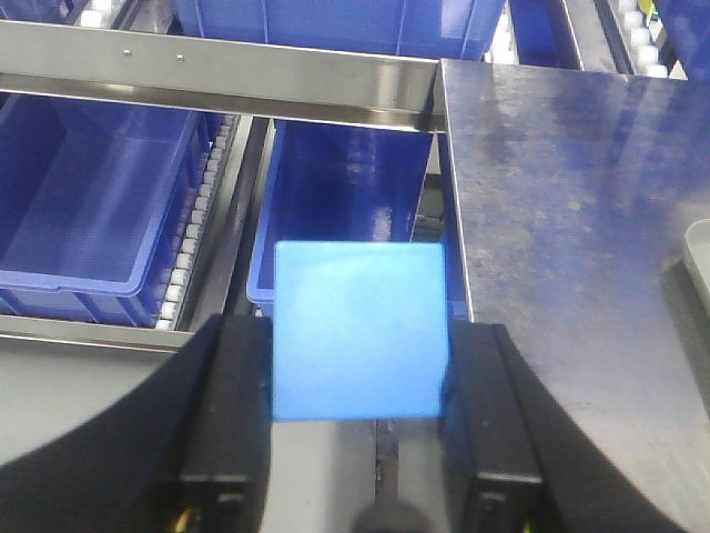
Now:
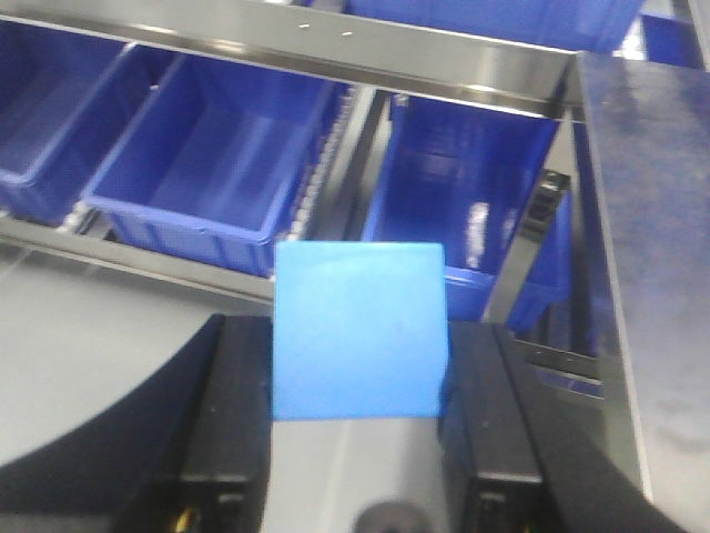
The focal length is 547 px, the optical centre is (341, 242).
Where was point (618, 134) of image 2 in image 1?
[487, 161]
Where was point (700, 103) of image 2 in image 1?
[574, 110]
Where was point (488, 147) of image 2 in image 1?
[382, 148]
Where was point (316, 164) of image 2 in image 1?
[201, 185]
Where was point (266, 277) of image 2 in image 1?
[150, 326]
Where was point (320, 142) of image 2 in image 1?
[202, 159]
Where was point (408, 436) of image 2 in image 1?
[332, 469]
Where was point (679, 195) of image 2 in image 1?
[558, 233]
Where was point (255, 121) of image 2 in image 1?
[127, 142]
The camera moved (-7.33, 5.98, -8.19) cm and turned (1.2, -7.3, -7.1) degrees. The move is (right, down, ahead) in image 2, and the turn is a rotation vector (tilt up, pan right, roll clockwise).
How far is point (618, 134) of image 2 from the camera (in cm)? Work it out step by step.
In image 1: (487, 161)
Lens distortion: small
Without the rotation = (487, 161) rotated by (-1.2, 7.3, 7.1) degrees = (573, 193)
Shift in y = 193 - 134 = 59 px
Pixels from centre = 193 - 242 = -49 px
Depth = (focal length × move down - pixels from centre × move ahead) / shift = (547 × 5.98 - (-49) × (-8.19)) / 59 = (3271.06 - 401.31) / 59 = 2869.75 / 59 = 48.6 cm
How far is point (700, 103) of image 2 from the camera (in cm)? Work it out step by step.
In image 1: (574, 110)
Lens distortion: small
Without the rotation = (574, 110) rotated by (-1.2, 7.3, 7.1) degrees = (675, 150)
Shift in y = 150 - 103 = 47 px
Pixels from centre = 150 - 242 = -92 px
Depth = (focal length × move down - pixels from centre × move ahead) / shift = (547 × 5.98 - (-92) × (-8.19)) / 47 = (3271.06 - 753.48) / 47 = 2517.58 / 47 = 53.6 cm
